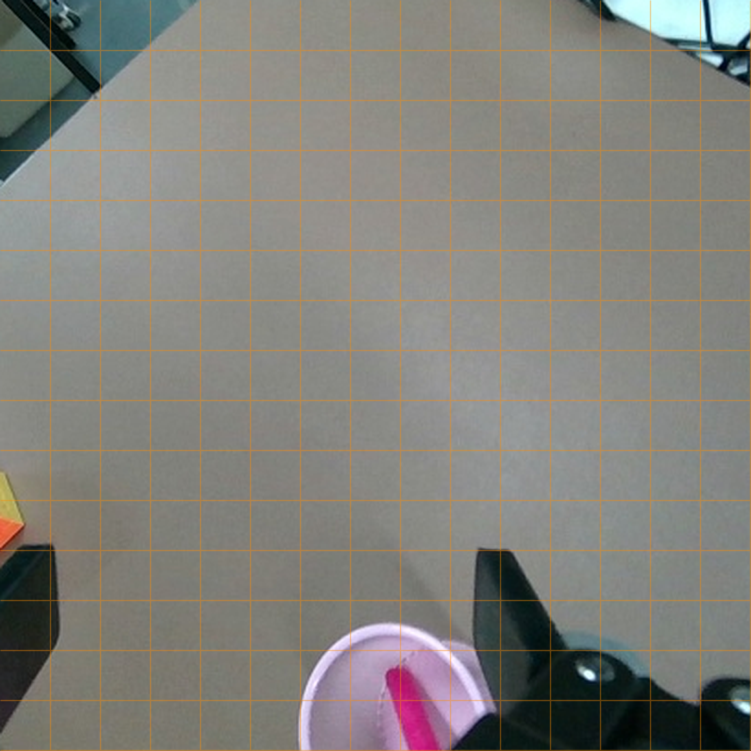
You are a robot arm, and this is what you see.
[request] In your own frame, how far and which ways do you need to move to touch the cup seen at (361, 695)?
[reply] right 3.7 centimeters, down 15.9 centimeters and forward 20.5 centimeters
